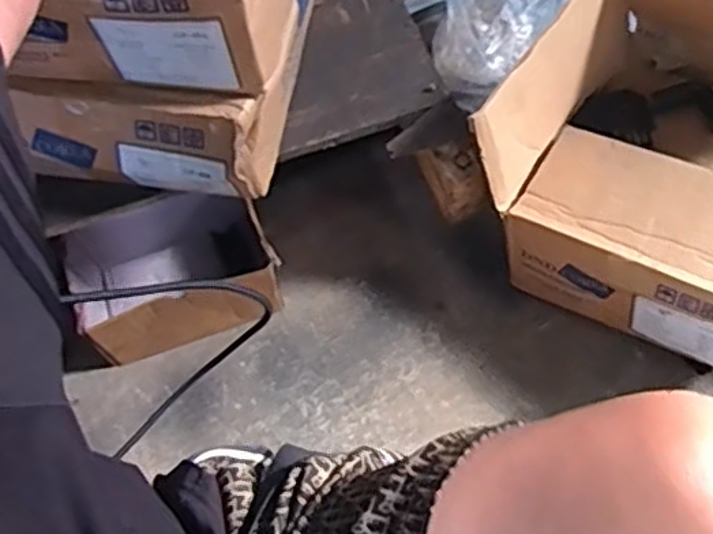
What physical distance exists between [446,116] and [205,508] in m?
0.463

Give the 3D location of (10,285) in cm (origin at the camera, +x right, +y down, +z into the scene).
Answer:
(-12.5, 0.7, 29.0)

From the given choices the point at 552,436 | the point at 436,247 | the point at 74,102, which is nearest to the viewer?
the point at 552,436

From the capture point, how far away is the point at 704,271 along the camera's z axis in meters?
0.722

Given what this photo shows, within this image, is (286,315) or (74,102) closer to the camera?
(74,102)

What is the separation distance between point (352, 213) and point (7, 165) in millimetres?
664

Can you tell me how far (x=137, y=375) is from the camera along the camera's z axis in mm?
885

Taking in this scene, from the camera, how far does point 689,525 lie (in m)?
0.381

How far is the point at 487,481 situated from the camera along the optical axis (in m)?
0.443

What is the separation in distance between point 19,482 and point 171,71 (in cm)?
45.8

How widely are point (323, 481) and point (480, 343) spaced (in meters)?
0.397

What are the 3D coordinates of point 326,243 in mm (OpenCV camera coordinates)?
(-36, -28, 939)

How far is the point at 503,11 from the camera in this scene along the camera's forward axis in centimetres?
99.4

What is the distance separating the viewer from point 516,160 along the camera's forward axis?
79.8cm

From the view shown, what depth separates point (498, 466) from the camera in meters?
0.447

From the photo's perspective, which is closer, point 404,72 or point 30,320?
point 30,320

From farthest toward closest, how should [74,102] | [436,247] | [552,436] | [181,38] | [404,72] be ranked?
[436,247] → [404,72] → [74,102] → [181,38] → [552,436]

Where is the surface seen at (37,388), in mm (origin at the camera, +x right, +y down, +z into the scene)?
(-117, 45, 295)

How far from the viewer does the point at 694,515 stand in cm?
38.0

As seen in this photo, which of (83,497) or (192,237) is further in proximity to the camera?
(192,237)

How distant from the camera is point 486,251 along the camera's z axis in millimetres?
914

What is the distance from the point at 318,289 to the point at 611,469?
54.6 centimetres

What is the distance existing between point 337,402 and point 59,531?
575mm
